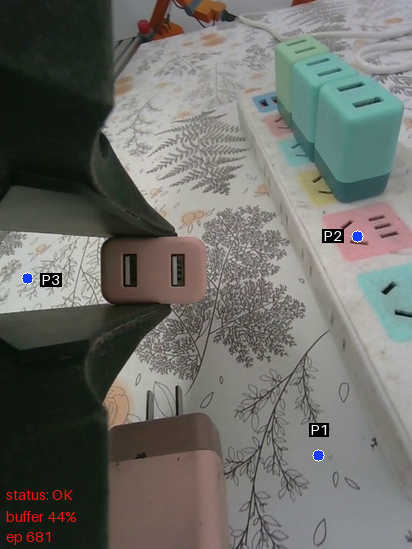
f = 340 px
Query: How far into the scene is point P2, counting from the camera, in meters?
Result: 0.157 m
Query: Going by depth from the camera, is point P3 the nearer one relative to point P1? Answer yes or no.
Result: no
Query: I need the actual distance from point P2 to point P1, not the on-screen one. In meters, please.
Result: 0.096 m
